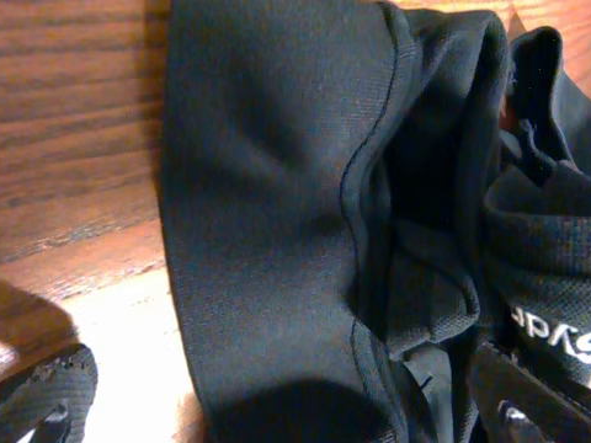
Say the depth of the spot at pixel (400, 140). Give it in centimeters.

12.7

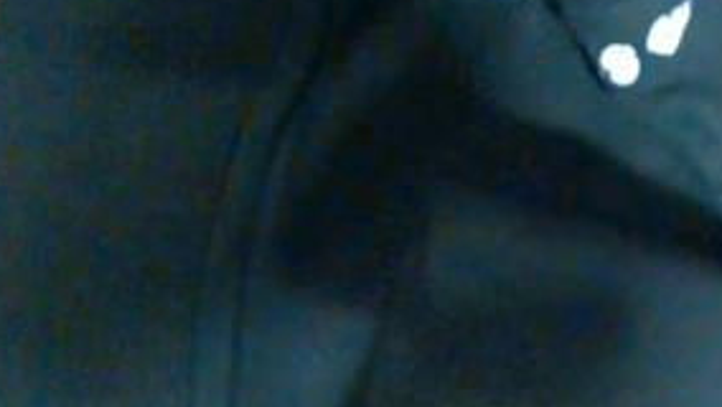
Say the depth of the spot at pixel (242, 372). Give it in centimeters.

17.0

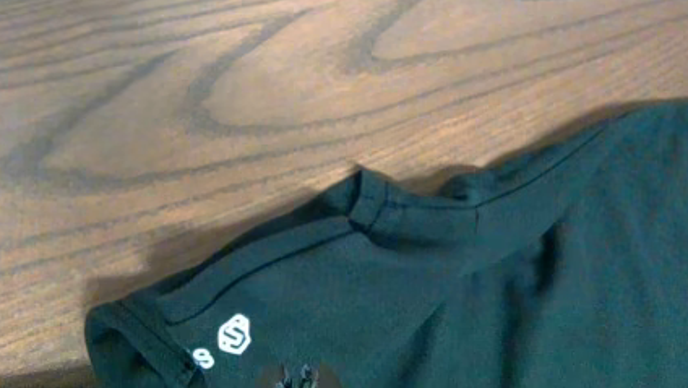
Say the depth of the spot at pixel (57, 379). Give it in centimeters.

23.4

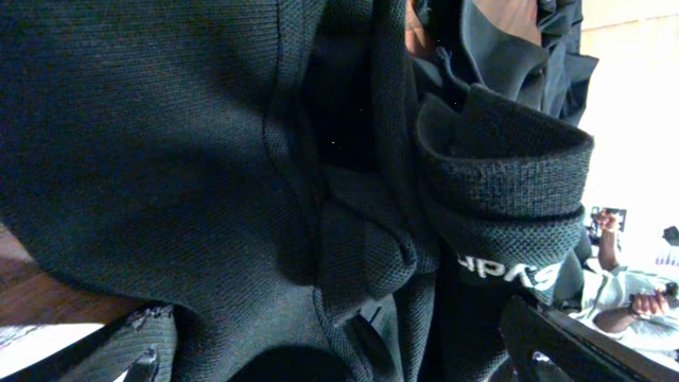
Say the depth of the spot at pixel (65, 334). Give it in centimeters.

7.8

